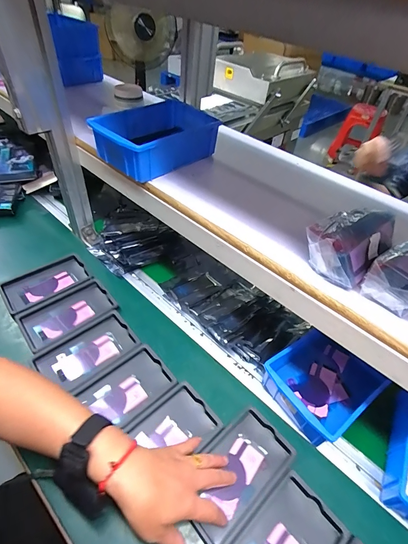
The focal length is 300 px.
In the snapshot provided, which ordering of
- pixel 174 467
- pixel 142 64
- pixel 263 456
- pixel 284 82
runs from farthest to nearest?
pixel 142 64 → pixel 284 82 → pixel 263 456 → pixel 174 467

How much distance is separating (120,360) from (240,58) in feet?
5.751

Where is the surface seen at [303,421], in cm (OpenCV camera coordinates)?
(14.7, 22.1, 44.2)

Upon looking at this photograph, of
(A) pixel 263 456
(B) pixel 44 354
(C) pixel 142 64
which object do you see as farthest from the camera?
(C) pixel 142 64

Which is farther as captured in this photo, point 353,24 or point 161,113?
point 161,113

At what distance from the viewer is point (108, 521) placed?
1.196 feet

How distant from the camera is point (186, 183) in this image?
1.748 ft

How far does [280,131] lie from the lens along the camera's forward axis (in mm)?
1608

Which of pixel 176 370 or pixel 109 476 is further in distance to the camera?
pixel 176 370

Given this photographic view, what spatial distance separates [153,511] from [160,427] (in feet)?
0.445

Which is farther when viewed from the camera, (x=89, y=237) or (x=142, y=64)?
(x=142, y=64)

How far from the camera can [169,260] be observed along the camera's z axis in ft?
2.219

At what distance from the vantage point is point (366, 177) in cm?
70.3

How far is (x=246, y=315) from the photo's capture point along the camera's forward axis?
0.548 metres

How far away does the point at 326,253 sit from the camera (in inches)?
13.31

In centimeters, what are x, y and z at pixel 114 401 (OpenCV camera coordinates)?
(-13.7, 19.8, 46.0)

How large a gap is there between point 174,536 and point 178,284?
1.343ft

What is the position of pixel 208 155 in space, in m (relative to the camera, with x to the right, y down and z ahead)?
(0.009, -0.214, 0.551)

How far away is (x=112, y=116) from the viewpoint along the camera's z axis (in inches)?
20.23

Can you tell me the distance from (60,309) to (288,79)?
1.561 meters

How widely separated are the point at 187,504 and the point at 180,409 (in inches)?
5.48

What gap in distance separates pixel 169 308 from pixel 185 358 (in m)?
0.109

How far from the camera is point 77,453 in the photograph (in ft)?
1.038
